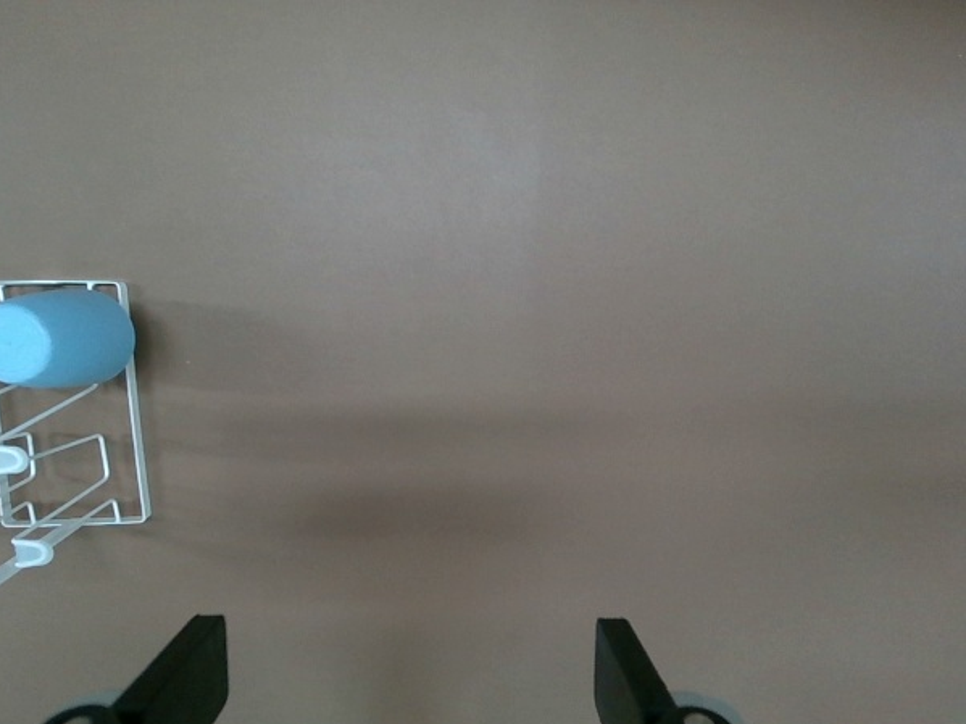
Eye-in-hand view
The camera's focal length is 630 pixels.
(1) Does the light-blue cup sit on the left-hand side of the gripper in this picture? (yes/no)
Solution: yes
(2) Give the along-axis distance from the fingertip plane to the light-blue cup. Give it in cm.
Solution: Still 27 cm.
(3) Work out whether, in its camera frame, the gripper shifts up or down to point straight at the light-blue cup.
Solution: Needs to go up.
